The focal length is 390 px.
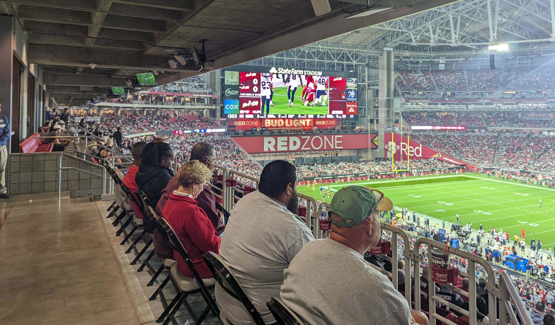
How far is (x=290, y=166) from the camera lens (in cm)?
213

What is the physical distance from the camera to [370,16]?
473cm

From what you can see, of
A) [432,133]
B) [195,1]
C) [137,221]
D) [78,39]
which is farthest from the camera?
[432,133]

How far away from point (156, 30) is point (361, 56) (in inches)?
1791

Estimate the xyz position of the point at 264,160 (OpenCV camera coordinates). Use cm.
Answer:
(-134, -19, 4016)

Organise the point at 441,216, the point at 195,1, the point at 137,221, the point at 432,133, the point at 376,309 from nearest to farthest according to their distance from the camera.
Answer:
the point at 376,309
the point at 137,221
the point at 195,1
the point at 441,216
the point at 432,133

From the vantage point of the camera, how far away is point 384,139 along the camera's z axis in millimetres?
44625

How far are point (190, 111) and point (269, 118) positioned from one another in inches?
549

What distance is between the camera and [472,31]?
157 feet

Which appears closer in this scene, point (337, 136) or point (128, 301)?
point (128, 301)

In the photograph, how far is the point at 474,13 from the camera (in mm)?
40812

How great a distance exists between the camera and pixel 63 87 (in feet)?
61.4

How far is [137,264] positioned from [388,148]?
141ft

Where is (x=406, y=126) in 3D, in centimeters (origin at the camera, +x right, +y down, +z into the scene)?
(1550, -435, 4716)

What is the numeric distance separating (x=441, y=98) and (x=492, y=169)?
44.3 feet

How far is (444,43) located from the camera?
42562 millimetres

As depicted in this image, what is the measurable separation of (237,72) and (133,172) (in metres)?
34.5

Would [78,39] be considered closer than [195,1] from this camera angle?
No

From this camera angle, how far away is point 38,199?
700cm

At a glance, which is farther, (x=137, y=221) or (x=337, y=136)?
(x=337, y=136)

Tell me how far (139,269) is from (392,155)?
4282 centimetres

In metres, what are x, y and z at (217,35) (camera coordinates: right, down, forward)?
(-1.08, -2.28, 7.02)

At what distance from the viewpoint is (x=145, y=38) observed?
308 inches
